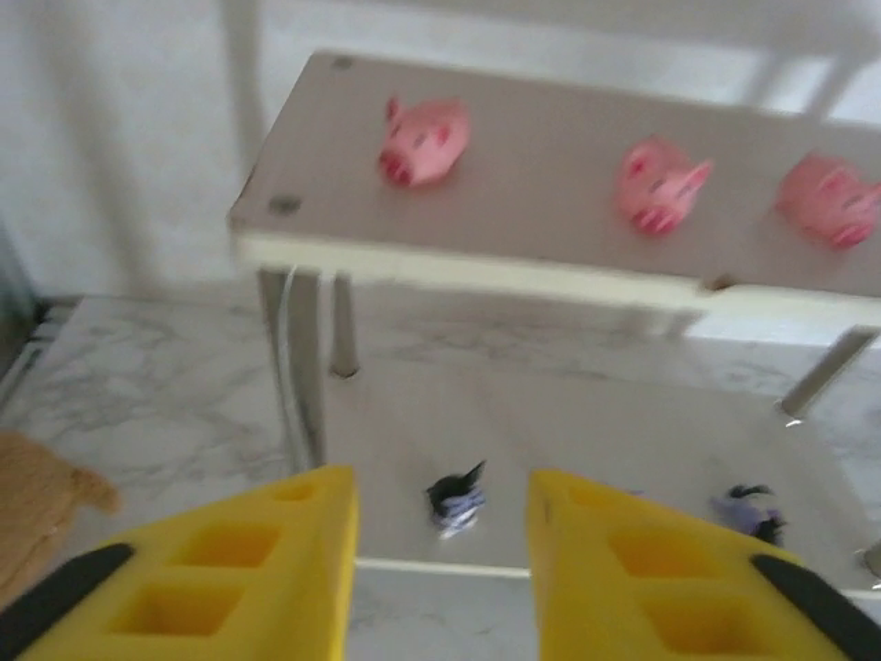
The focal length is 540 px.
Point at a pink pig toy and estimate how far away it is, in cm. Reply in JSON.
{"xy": [430, 134], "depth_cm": 21.9}
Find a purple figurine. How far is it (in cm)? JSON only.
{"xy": [750, 508], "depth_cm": 43.1}
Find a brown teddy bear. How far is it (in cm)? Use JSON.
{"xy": [44, 488], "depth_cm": 38.6}
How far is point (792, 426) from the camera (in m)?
0.539
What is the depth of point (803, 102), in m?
0.490
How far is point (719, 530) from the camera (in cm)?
6.9
